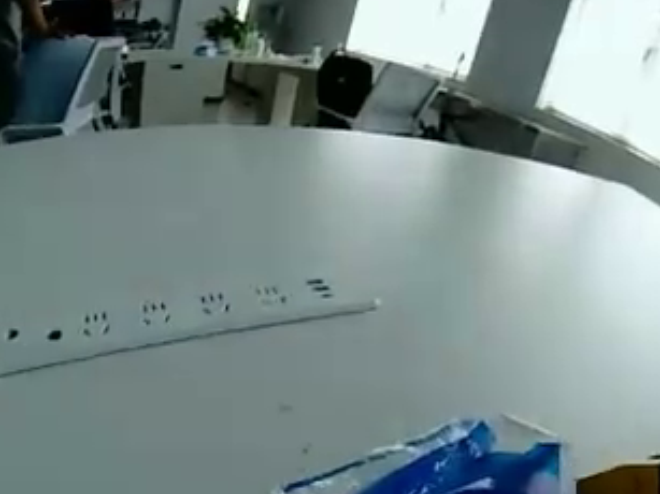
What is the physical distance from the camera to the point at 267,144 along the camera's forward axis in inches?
28.48

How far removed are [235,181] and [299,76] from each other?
3306 mm

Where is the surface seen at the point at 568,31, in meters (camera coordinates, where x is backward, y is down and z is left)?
(-2.260, -1.394, -1.340)

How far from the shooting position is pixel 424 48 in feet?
11.122

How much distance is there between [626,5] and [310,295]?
8.872ft

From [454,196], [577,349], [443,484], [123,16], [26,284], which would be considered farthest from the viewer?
[123,16]

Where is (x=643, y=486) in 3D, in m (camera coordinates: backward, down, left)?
(-0.127, 0.086, -0.122)

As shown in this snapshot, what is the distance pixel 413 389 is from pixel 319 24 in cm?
506.4

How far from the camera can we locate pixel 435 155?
896mm

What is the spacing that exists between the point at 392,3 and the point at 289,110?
1.359 meters

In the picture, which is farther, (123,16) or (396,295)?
(123,16)

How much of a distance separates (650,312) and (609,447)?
0.310 m

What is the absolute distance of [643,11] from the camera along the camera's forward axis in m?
1.835

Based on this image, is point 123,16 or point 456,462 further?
point 123,16

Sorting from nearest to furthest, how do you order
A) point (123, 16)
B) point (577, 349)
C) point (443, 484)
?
point (443, 484) → point (577, 349) → point (123, 16)

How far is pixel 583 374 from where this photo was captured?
12.37 inches

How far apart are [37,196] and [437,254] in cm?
45.2

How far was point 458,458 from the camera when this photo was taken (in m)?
0.201

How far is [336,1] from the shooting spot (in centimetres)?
434.0

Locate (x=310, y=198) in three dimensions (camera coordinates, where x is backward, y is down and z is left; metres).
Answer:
(-0.527, -0.056, 0.023)

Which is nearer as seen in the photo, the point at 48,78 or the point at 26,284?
the point at 26,284

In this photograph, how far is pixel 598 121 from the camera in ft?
7.204

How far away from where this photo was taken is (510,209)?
0.673 meters
